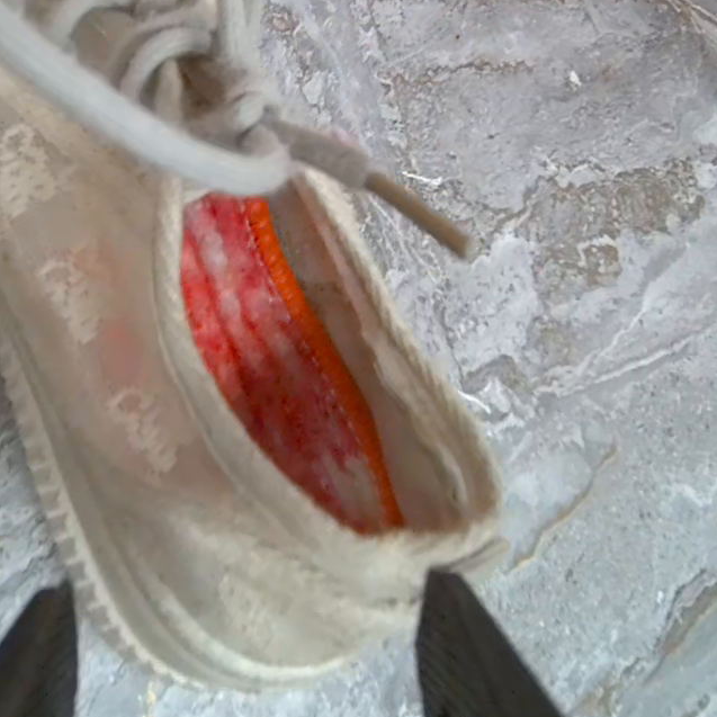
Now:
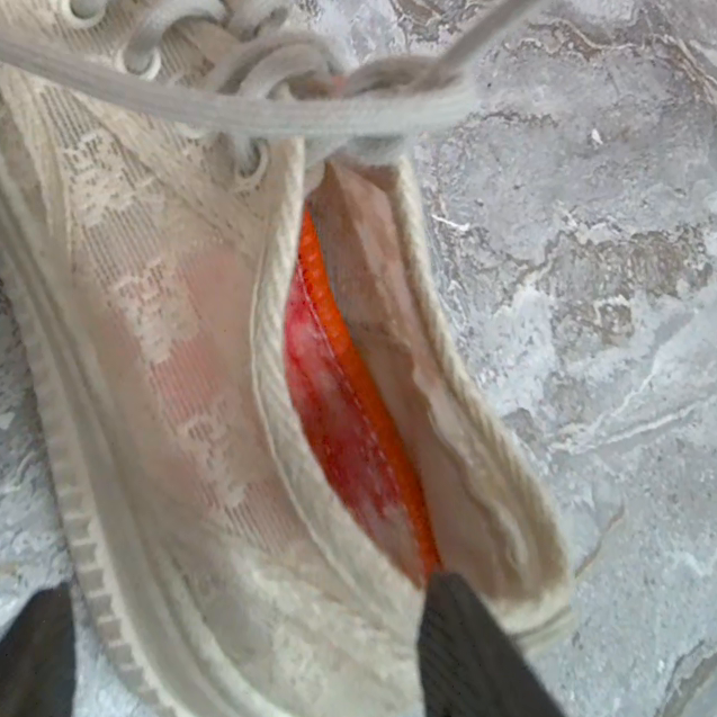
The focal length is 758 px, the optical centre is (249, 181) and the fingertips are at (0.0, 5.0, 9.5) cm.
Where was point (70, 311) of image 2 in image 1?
[11, 297]
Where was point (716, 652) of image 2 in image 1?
out of view
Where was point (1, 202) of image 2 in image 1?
out of view
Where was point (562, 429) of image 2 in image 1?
[547, 372]
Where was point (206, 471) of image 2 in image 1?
[137, 439]
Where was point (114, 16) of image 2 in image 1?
[29, 12]
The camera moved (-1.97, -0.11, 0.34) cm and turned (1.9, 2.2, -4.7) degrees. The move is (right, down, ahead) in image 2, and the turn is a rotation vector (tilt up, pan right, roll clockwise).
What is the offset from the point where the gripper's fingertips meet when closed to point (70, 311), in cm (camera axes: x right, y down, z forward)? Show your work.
Match in image 1: (11, 297)
Lens distortion: small
With the camera's turn undone = (11, 297) rotated by (-1.9, -2.2, 4.7) degrees = (-33, 303)
Parallax in x = -33 - 70 = -103 px
Pixels from centre = -33 - 249 = -282 px
Depth = (focal length · move right - pixels from centre · move ahead) / parallax = (758 · (-1.97) - (-282) · 0.34) / (-103) = (-1493.26 - (-95.88)) / (-103) = -1397.38 / (-103) = 13.6 cm
Right of the camera = (x - centre x) · depth / focal length = (70 - 249) · 13.6 / 758 = -3.2 cm
Down from the camera = (y - centre y) · depth / focal length = (311 - 181) · 13.6 / 758 = 2.3 cm
From the fingertips = (right, down, depth) - fingertips = (-3.2, 2.3, 13.6) - (0.0, 5.0, 9.5) = (-3.2, -2.7, 4.1) cm
If I closed now, would that point be between the fingertips? no
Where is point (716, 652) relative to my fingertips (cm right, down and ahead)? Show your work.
Match in image 1: out of view, so can't triangulate
Estimated depth ≈ 26.4 cm
Right of the camera ≈ 16.3 cm
Down from the camera ≈ 15.4 cm
From the fingertips = (right, down, depth) - fingertips = (16.3, 15.4, 26.4) - (0.0, 5.0, 9.5) = (16.3, 10.4, 16.9) cm
If I closed now, would that point be between the fingertips? no
